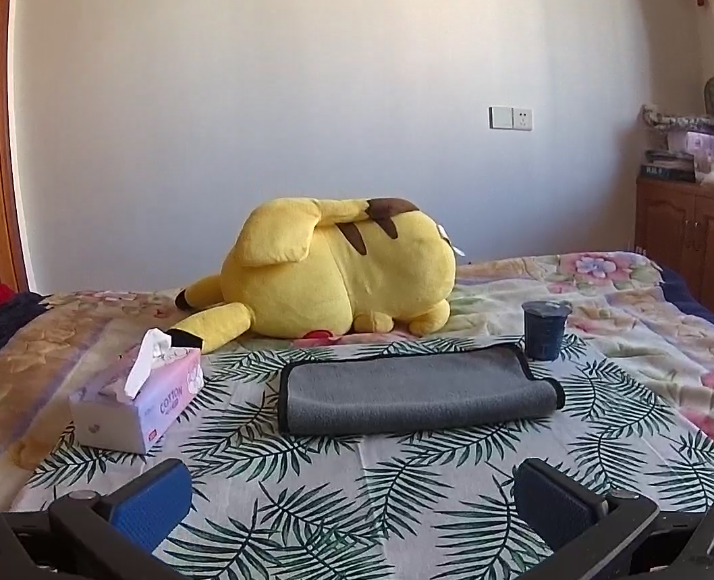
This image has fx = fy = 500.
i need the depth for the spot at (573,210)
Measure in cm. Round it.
The camera is separated from the spot at (573,210) by 188cm.
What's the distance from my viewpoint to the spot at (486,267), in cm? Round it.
From the viewpoint of this photo, the spot at (486,267) is 111cm away.
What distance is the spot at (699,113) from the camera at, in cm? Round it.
The camera sees the spot at (699,113) at a depth of 179cm.
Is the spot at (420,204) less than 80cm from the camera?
no
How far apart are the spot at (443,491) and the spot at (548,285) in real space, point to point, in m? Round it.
Going straight from the spot at (443,491) to the spot at (548,285) covers 0.77m.
